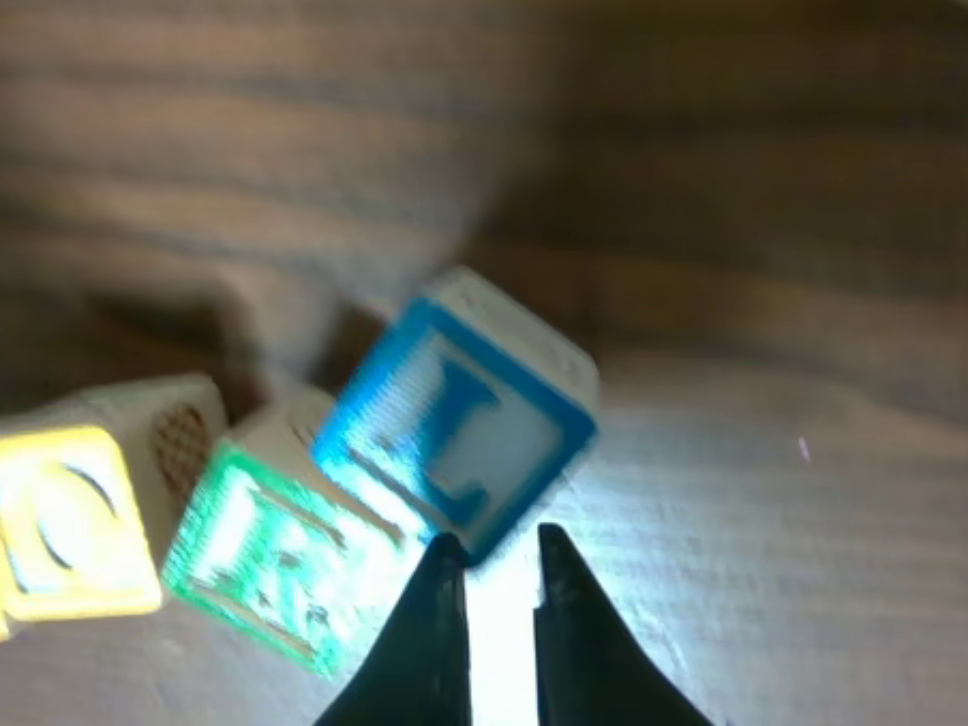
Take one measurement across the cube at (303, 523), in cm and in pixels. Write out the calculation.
True size ≈ 3.1 cm
Opposite edges: (209, 472), (395, 573)
Size in the image = √((395 − 209)² + (573 − 472)²) = 212 px
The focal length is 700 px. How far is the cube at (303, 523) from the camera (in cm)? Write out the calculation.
Distance = focal length × true size ÷ size in the image = 700 × 3.1 ÷ 212 = 10.2 cm
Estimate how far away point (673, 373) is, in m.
0.117
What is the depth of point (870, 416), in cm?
11.4
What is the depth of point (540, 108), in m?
0.112
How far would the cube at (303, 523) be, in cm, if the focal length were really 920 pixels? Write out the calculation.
Distance = focal length × true size ÷ size in the image = 920 × 3.1 ÷ 212 = 13.5 cm
